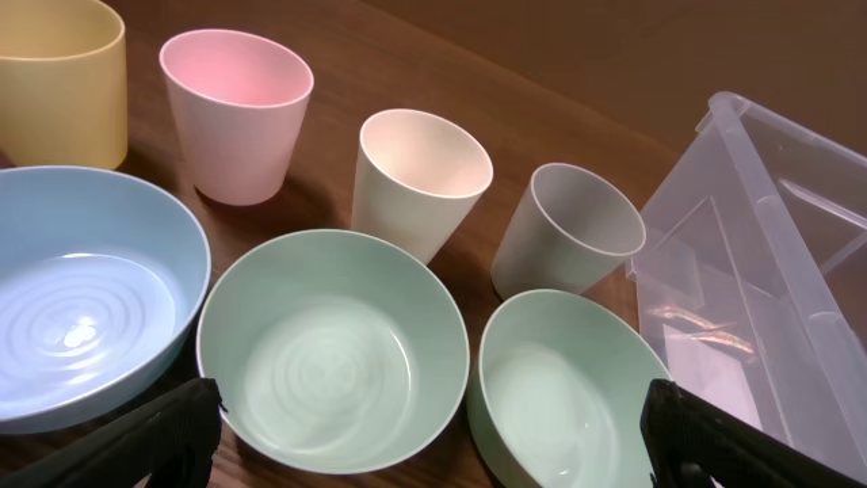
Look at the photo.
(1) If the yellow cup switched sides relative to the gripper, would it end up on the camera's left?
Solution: no
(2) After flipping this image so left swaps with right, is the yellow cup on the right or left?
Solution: right
